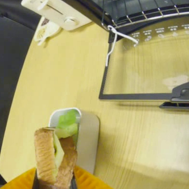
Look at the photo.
the sandwich @ x=54, y=161 camera depth: 10.7 centimeters
nearest pick (the wooden table @ x=151, y=152, the white control panel @ x=55, y=7): the wooden table
the white plate @ x=86, y=132 depth (from camera): 22.1 centimeters
point x=124, y=140 range from camera: 22.7 centimeters
far object point x=21, y=183 vs point x=18, y=156: point x=18, y=156
